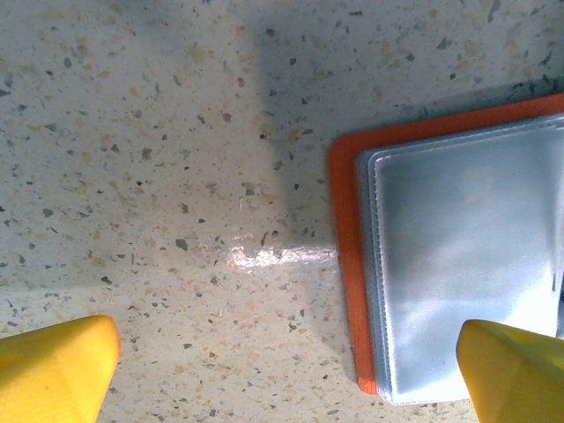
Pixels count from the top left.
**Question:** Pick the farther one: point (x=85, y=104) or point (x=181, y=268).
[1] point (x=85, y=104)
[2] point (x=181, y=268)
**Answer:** 2

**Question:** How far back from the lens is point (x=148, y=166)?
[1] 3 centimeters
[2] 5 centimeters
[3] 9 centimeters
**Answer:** 3

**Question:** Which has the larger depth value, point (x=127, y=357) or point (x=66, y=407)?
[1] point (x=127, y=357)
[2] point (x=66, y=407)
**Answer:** 1

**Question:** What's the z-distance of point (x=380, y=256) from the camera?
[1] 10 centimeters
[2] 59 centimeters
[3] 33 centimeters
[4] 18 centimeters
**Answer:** 1

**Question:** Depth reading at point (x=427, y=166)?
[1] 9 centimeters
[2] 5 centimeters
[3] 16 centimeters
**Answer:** 1

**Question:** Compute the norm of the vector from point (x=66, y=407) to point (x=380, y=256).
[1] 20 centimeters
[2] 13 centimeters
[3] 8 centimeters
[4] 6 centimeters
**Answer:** 3

